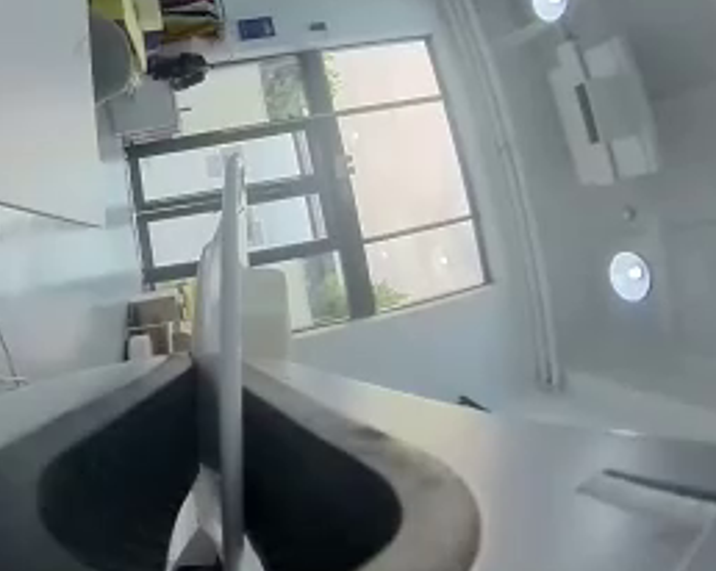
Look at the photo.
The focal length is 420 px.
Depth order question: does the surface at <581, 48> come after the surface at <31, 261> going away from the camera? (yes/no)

Yes.

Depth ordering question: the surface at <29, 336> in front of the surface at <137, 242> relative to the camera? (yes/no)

Yes.

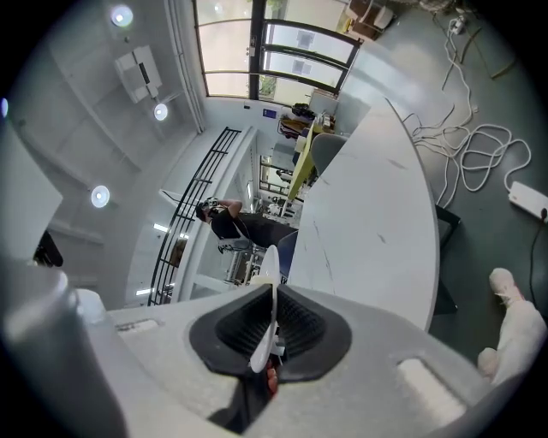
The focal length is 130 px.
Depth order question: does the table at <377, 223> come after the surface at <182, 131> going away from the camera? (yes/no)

No.

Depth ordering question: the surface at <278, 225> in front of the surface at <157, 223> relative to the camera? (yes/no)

Yes.

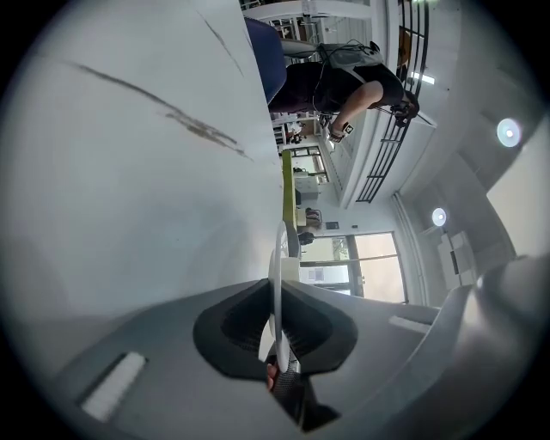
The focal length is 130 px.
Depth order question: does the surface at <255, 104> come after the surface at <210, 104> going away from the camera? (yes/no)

Yes.

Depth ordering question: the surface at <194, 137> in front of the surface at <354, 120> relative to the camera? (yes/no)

Yes.

